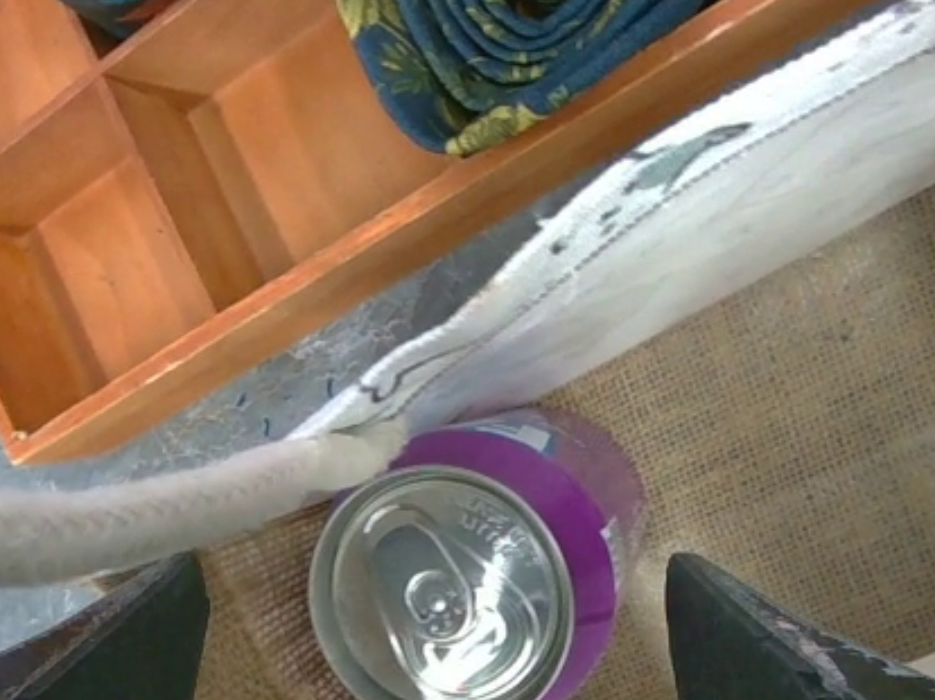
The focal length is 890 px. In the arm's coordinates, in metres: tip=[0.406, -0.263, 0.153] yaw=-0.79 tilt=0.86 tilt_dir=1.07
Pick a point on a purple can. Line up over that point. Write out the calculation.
Purple can: at (468, 570)
Spot straight below the gripper: (466, 550)
Gap right in the image: about 0.000 m
Gap up in the image: about -0.004 m
Image right, in the arm's axes = (cos(yaw), sin(yaw)) = (cos(-0.79), sin(-0.79)) = (0.704, -0.710)
Image up, in the arm's axes = (-sin(yaw), cos(yaw)) = (0.710, 0.704)
Move = gap right * image right + gap up * image up = 0.000 * (0.704, -0.710) + (-0.004) * (0.710, 0.704) = (-0.003, -0.003) m
New position = tip + move = (0.406, -0.263) + (-0.003, -0.003) = (0.403, -0.266) m
Distance to move = sqrt((-0.003)^2 + (-0.003)^2) = 0.004 m
Lined up to begin with (within 0.02 m)? 0.004 < 0.02, so yes
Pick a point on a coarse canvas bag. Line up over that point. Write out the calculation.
Coarse canvas bag: at (850, 305)
Spot straight below the gripper: (466, 550)
Gap right in the image: about 0.079 m
Gap up in the image: about 0.054 m
Image right, in the arm's axes = (cos(yaw), sin(yaw)) = (cos(-0.79), sin(-0.79)) = (0.704, -0.710)
Image up, in the arm's axes = (-sin(yaw), cos(yaw)) = (0.710, 0.704)
Move = gap right * image right + gap up * image up = 0.079 * (0.704, -0.710) + 0.054 * (0.710, 0.704) = (0.094, -0.018) m
New position = tip + move = (0.406, -0.263) + (0.094, -0.018) = (0.500, -0.281) m
Distance to move = sqrt(0.094^2 + (-0.018)^2) = 0.096 m
Lined up to begin with (within 0.02 m)? 0.096 >= 0.02, so no
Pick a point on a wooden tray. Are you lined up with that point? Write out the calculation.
Wooden tray: at (86, 299)
Spot straight below the gripper: (466, 550)
Gap right in the image: about -0.176 m
Gap up in the image: about 0.066 m
Image right, in the arm's axes = (cos(yaw), sin(yaw)) = (cos(-0.79), sin(-0.79)) = (0.704, -0.710)
Image up, in the arm's axes = (-sin(yaw), cos(yaw)) = (0.710, 0.704)
Move = gap right * image right + gap up * image up = -0.176 * (0.704, -0.710) + 0.066 * (0.710, 0.704) = (-0.077, 0.171) m
New position = tip + move = (0.406, -0.263) + (-0.077, 0.171) = (0.329, -0.092) m
Distance to move = sqrt((-0.077)^2 + 0.171^2) = 0.188 m
Lined up (within 0.02 m)? 0.188 >= 0.02, so no
